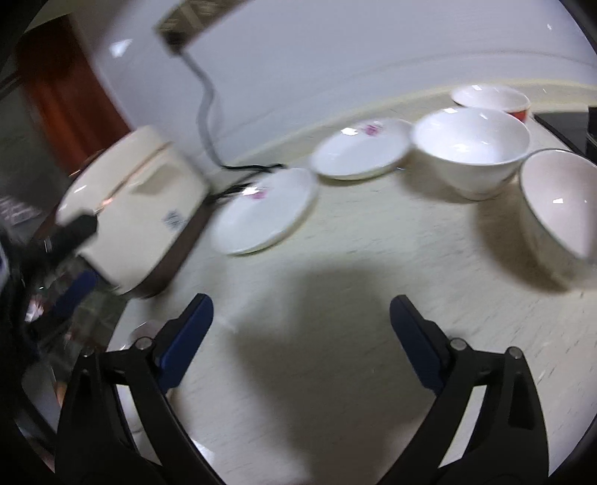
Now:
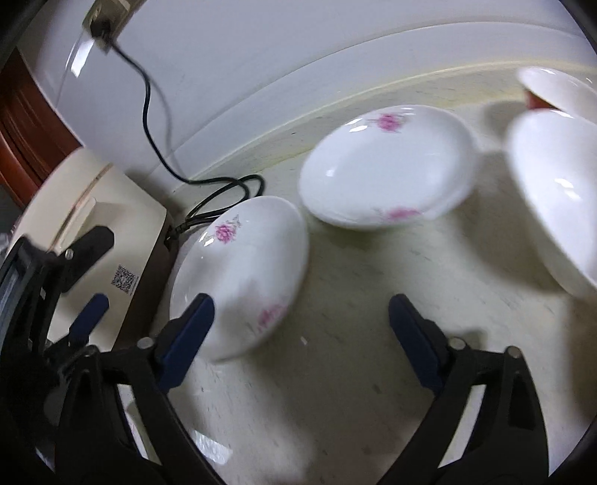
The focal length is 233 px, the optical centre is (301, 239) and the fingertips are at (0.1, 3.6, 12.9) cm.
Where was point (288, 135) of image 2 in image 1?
[306, 138]
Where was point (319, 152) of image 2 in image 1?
[326, 145]
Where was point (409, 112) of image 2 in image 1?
[385, 123]
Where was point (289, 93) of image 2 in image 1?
[308, 107]
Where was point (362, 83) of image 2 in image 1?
[357, 103]
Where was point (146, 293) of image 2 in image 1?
[186, 237]
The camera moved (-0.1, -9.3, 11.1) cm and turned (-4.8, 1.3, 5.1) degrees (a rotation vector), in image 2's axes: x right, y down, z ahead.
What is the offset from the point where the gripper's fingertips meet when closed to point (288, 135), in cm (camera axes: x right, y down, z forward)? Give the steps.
In image 1: (306, 138)
Lens distortion: too large to triangulate
Depth ≈ 30.6 cm
Right of the camera ≈ -1.8 cm
Down from the camera ≈ -14.8 cm
Offset = (right, down, depth) − fingertips = (-1.8, -14.8, 30.6) − (0.1, 3.6, 12.9) = (-1.9, -18.4, 17.7) cm
Between the fingers? no
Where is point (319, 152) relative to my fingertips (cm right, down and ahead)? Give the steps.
In image 1: (326, 145)
Lens distortion: too large to triangulate
Depth ≈ 23.0 cm
Right of the camera ≈ 1.9 cm
Down from the camera ≈ -9.1 cm
Offset = (right, down, depth) − fingertips = (1.9, -9.1, 23.0) − (0.1, 3.6, 12.9) = (1.8, -12.7, 10.1) cm
Between the fingers? no
